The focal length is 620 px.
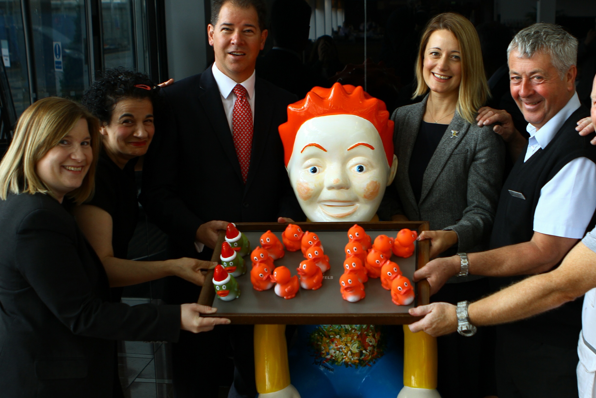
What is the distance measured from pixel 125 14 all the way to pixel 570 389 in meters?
2.75

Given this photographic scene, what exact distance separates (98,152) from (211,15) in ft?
3.88

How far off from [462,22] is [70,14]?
2089 millimetres

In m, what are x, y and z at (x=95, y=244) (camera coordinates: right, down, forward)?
(-0.73, 0.17, 2.26)

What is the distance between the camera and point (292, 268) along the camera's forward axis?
2.08 metres

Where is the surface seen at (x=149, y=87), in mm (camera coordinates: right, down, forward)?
(-604, -457, 2554)

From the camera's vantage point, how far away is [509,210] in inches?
89.4

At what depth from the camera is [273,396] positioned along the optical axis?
2.18m

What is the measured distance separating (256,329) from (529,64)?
4.53 feet

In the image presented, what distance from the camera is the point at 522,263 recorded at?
2.18 m

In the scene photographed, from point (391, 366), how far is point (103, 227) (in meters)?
1.16

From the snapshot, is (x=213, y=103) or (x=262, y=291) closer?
(x=262, y=291)

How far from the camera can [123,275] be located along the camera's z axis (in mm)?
2284

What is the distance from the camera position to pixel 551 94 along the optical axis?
220 centimetres

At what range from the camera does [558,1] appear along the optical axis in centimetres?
299

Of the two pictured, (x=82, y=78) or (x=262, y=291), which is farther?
(x=82, y=78)

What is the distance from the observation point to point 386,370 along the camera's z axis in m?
2.23

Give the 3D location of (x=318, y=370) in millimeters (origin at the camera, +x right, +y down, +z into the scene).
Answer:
(76, 635, 2277)

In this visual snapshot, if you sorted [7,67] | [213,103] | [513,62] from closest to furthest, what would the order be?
[513,62], [213,103], [7,67]

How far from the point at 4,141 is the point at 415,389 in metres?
2.60

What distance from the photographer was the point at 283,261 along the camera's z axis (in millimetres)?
2126

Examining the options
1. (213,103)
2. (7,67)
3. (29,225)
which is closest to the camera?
(29,225)

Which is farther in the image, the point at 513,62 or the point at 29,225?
the point at 513,62
